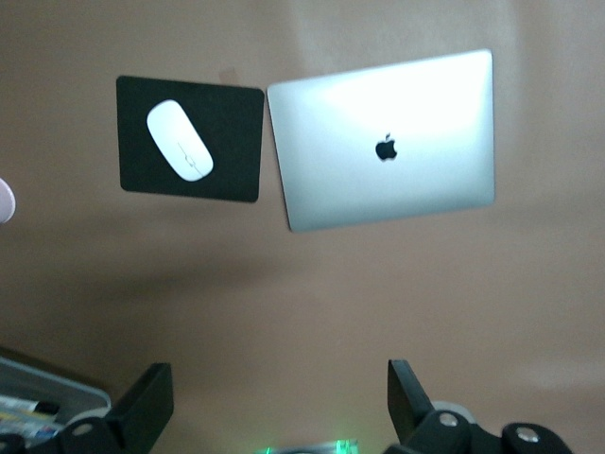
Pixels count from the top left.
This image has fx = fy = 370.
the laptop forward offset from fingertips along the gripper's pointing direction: 36.1 cm.
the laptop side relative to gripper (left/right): Right.
